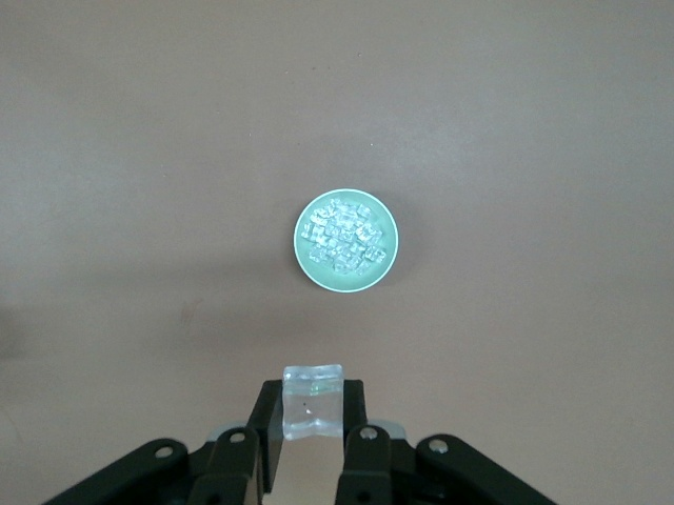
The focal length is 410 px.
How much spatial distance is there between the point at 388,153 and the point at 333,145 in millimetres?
76

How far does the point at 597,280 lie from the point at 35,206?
0.815 m

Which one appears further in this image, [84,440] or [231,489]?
[84,440]

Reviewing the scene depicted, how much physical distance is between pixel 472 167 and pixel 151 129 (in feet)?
1.471

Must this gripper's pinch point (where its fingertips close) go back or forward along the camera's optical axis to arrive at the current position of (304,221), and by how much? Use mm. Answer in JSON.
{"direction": "forward", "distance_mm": 373}

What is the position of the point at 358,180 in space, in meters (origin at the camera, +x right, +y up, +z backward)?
(0.027, 0.102, -0.566)

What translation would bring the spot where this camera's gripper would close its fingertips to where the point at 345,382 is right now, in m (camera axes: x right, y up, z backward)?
(0.013, 0.012, 0.014)

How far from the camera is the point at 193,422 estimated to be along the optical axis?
62.5 centimetres

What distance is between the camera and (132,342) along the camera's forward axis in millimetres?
609

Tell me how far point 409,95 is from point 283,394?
1.627 ft

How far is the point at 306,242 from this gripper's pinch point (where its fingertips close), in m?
0.393

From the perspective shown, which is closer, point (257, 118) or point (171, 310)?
point (257, 118)

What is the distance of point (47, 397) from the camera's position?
0.626 metres

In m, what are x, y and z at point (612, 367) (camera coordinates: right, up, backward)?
(0.403, -0.168, -0.596)

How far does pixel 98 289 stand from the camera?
23.57 inches

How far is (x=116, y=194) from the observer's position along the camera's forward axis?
578 millimetres

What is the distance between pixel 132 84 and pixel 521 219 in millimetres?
571

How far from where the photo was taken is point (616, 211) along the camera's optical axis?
1.846ft

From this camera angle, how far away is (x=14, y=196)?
581mm

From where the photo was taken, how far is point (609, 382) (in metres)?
0.599

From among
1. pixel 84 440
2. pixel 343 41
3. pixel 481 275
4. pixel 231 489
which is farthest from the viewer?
pixel 84 440

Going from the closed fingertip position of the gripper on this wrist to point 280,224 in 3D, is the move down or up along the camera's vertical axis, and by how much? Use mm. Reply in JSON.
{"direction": "up", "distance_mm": 102}

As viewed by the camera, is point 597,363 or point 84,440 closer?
point 597,363

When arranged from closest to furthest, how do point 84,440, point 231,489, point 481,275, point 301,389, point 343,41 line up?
point 231,489, point 301,389, point 343,41, point 481,275, point 84,440

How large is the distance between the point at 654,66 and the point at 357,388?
63.6 cm

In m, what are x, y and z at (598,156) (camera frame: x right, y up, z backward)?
(0.355, 0.134, -0.553)

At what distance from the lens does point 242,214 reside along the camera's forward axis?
1.894ft
